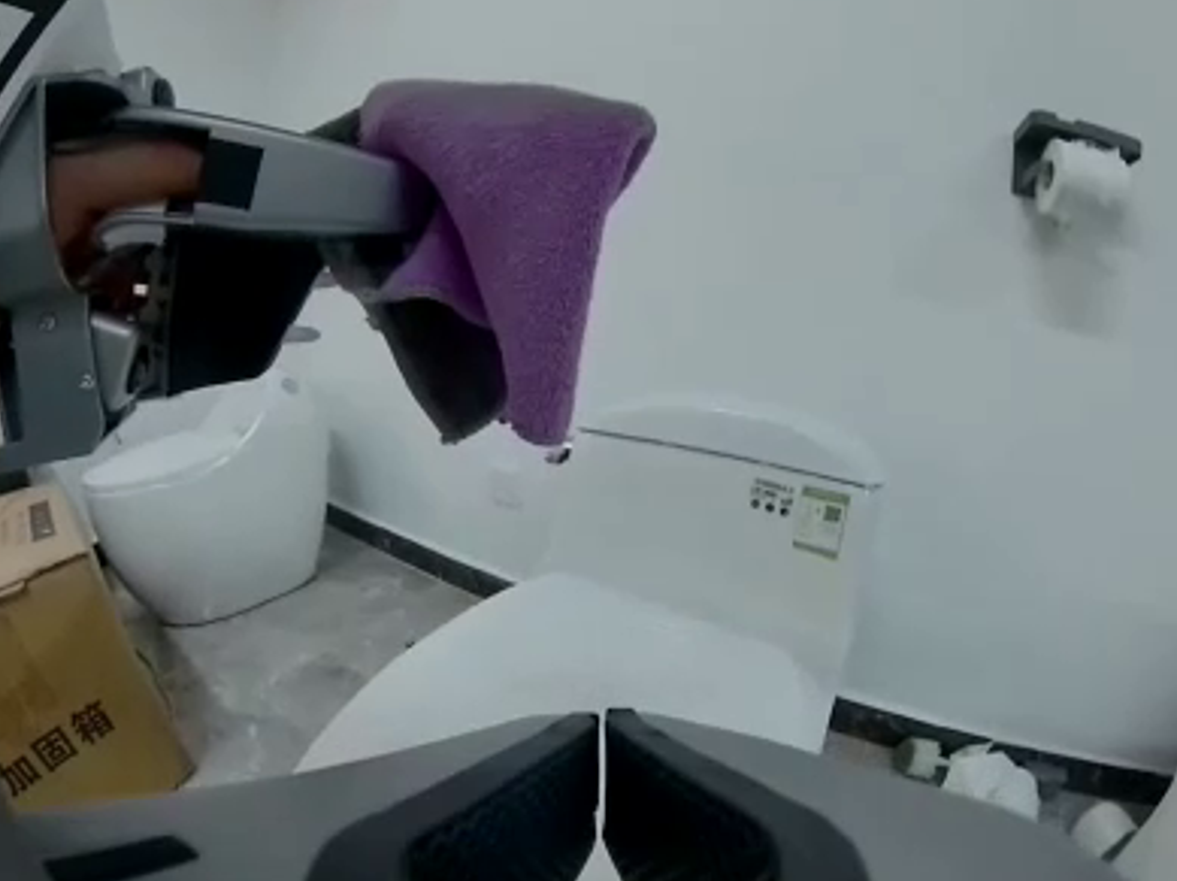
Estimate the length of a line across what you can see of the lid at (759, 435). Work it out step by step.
True size ≈ 28.9 cm
Opposite edges: (623, 409), (875, 458)
Size in pixels = √((875 − 623)² + (458 − 409)²) = 257 px
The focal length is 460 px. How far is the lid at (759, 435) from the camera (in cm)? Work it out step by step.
Distance = focal length × true size ÷ size in pixels = 460 × 28.9 ÷ 257 = 51.7 cm
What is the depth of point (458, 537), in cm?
120.3
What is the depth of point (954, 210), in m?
0.503
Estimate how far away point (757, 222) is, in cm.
64.7
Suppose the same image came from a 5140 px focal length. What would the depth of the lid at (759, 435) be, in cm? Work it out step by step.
Distance = focal length × true size ÷ size in pixels = 5140 × 28.9 ÷ 257 = 578.0 cm
